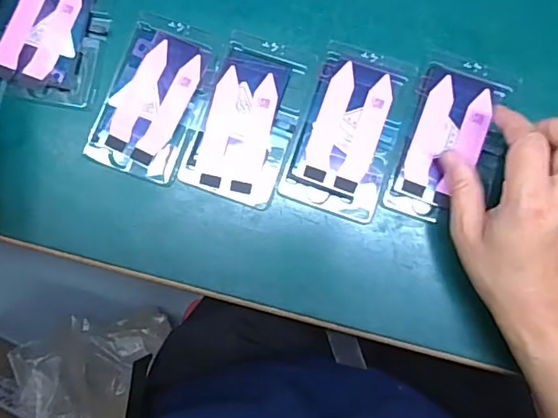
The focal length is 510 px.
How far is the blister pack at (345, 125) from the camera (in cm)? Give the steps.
Opposite edges: (378, 55), (322, 211)
Actual size ≈ 12.6 cm
Apparent size = √((378 - 322)² + (211 - 55)²) = 166 px
Distance = focal length · actual size / apparent size = 510 · 12.6 / 166 = 38.7 cm
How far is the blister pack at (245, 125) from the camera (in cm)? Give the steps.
Opposite edges: (276, 43), (219, 197)
Actual size ≈ 12.7 cm
Apparent size = √((276 - 219)² + (197 - 43)²) = 164 px
Distance = focal length · actual size / apparent size = 510 · 12.7 / 164 = 39.5 cm
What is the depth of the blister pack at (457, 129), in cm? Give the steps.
Opposite edges: (477, 75), (429, 223)
Actual size ≈ 11.6 cm
Apparent size = √((477 - 429)² + (223 - 75)²) = 156 px
Distance = focal length · actual size / apparent size = 510 · 11.6 / 156 = 37.9 cm
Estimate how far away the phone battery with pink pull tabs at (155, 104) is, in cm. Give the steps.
Opposite edges: (185, 37), (123, 172)
Actual size ≈ 11.8 cm
Apparent size = √((185 - 123)² + (172 - 37)²) = 149 px
Distance = focal length · actual size / apparent size = 510 · 11.8 / 149 = 40.4 cm
